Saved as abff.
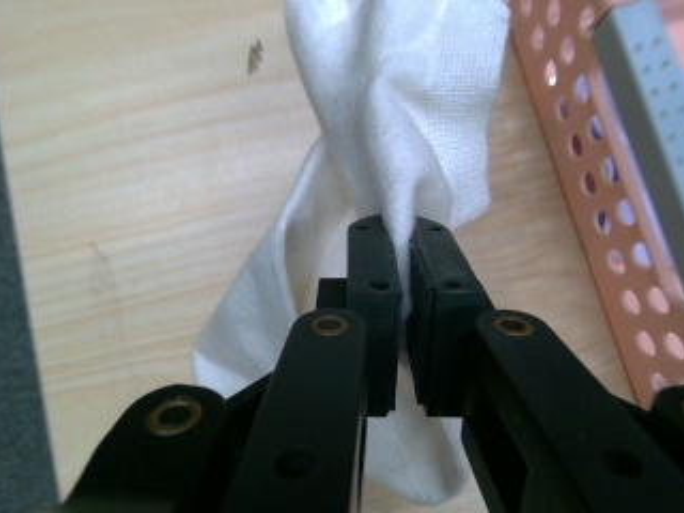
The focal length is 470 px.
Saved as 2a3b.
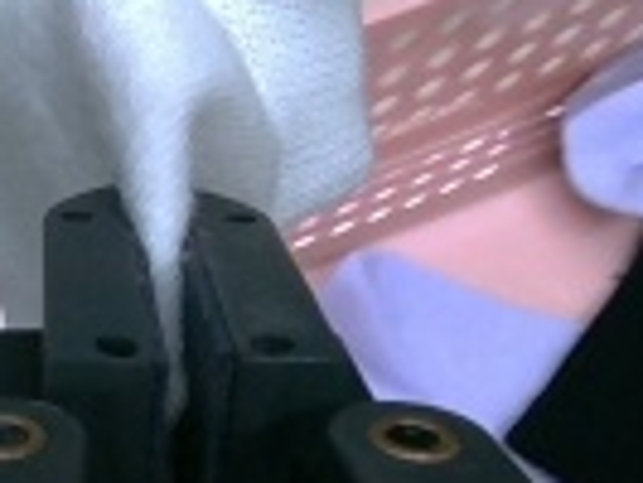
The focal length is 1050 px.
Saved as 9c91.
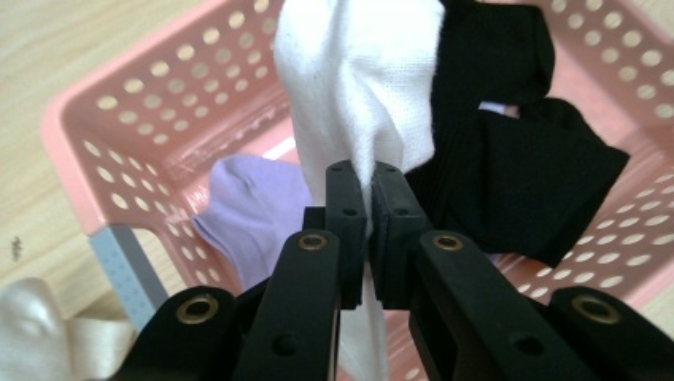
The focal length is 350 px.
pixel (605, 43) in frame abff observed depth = 12 cm
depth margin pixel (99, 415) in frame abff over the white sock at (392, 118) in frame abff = 7 cm
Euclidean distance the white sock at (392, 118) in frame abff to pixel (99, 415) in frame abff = 16 cm
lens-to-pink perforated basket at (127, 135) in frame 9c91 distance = 19 cm
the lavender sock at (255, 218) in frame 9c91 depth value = 22 cm
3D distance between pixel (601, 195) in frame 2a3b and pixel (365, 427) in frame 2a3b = 27 cm
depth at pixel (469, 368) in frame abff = 8 cm
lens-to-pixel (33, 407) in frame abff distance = 80 cm
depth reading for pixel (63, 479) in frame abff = 18 cm
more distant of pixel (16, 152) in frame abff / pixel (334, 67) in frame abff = Pixel (16, 152) in frame abff
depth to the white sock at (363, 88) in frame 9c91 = 12 cm
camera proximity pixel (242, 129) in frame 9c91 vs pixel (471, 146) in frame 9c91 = Pixel (471, 146) in frame 9c91
